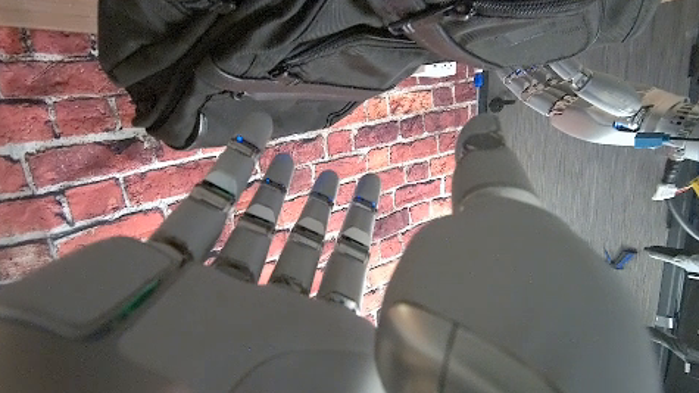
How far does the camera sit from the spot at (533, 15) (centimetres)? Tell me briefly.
The spot at (533, 15) is at a depth of 20 centimetres.
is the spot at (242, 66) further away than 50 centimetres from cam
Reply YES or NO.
NO
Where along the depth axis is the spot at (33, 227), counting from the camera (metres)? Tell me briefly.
The distance between the lens and the spot at (33, 227) is 0.53 metres.
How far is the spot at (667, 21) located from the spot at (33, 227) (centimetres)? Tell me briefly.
From the spot at (667, 21) to the spot at (33, 227) it is 234 centimetres.
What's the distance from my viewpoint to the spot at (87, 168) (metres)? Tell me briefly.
The camera is separated from the spot at (87, 168) by 0.56 metres.
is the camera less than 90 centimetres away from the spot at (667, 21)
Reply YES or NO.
NO
